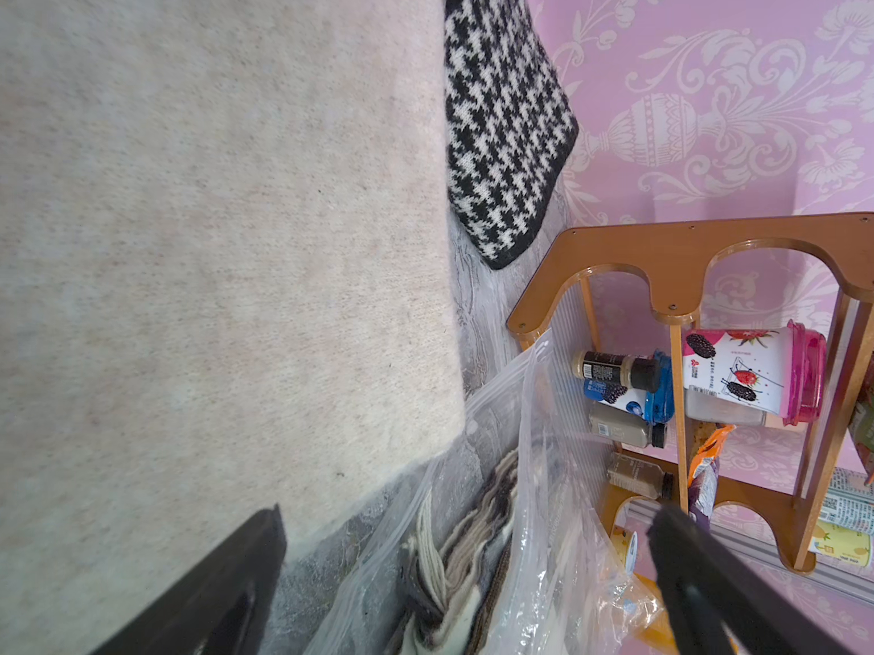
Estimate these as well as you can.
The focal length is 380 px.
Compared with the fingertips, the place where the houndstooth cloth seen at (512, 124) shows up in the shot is higher.
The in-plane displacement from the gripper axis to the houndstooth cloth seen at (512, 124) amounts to 3.7 cm to the right and 7.1 cm up.
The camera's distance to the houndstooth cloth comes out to 32.2 cm.
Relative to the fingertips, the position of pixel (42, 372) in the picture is higher.
